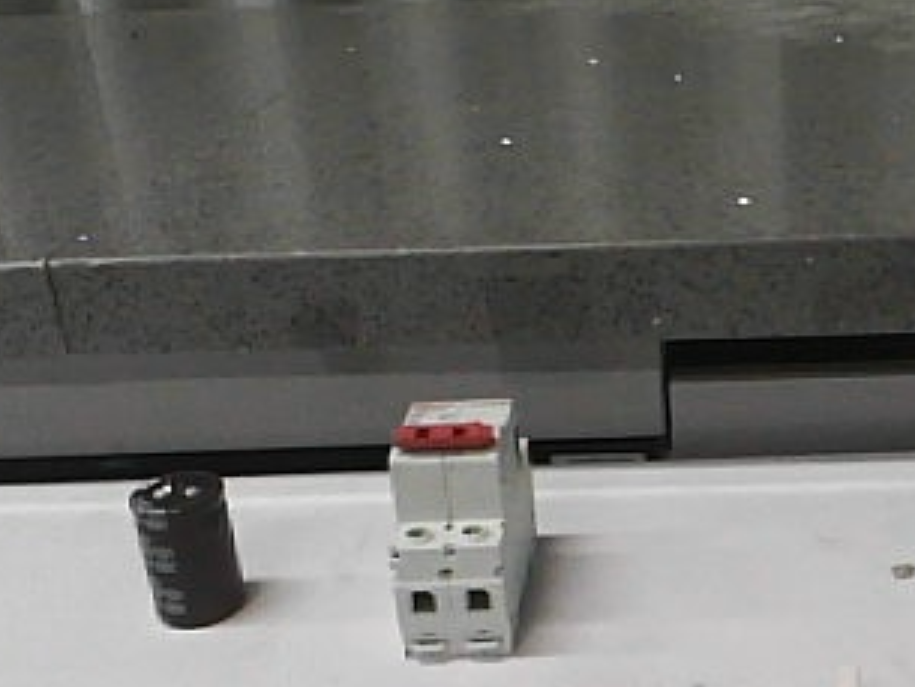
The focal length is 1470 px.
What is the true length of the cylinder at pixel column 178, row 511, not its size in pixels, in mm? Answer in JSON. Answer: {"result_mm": 53}
